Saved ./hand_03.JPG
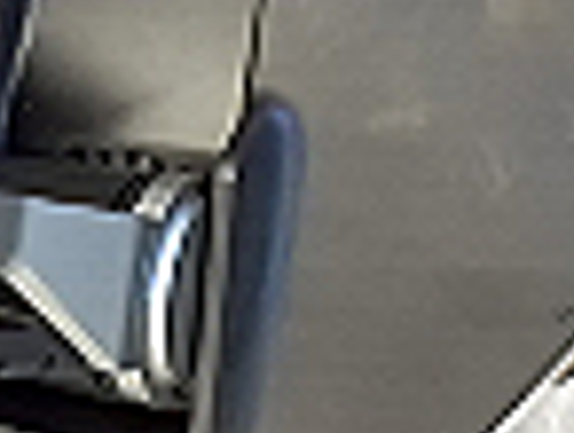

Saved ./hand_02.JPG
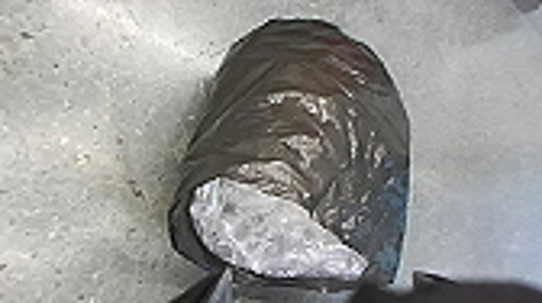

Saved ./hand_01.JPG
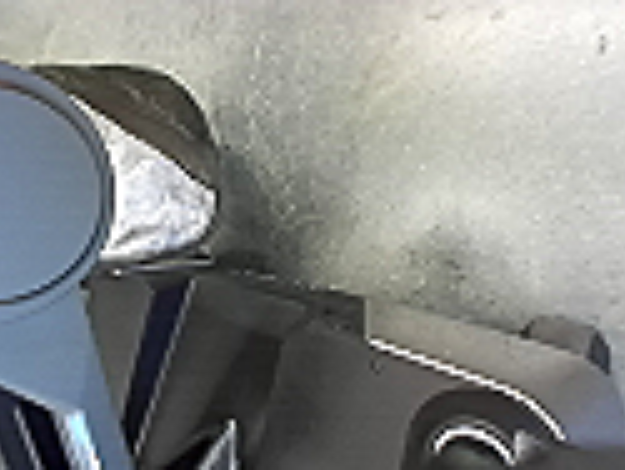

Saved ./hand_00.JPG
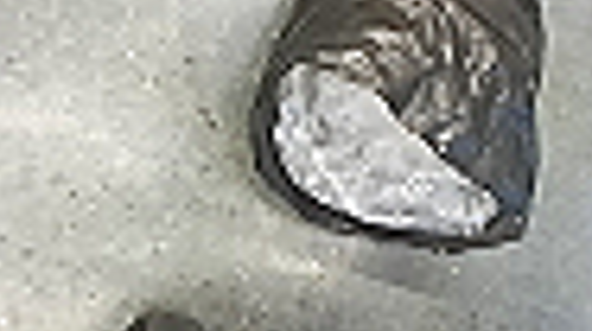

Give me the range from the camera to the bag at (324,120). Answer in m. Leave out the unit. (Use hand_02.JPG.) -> 0.252
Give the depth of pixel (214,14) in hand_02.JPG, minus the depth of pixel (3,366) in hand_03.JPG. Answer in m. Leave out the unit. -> 0.203
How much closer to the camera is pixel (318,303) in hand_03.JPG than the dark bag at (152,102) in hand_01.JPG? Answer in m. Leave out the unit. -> 0.178
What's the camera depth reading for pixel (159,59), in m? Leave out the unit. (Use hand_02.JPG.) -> 0.424
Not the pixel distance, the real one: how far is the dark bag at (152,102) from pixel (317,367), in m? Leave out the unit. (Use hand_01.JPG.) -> 0.397
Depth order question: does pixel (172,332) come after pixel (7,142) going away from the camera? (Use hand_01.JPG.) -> yes
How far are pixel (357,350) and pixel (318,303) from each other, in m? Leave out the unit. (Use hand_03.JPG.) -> 0.032
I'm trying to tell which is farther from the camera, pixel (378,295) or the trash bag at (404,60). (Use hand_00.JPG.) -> pixel (378,295)
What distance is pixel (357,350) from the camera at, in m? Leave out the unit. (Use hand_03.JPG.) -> 0.387
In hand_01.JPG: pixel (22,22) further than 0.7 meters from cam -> yes
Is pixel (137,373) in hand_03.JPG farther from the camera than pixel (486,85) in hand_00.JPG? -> no
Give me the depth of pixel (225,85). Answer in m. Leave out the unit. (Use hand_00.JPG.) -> 0.677
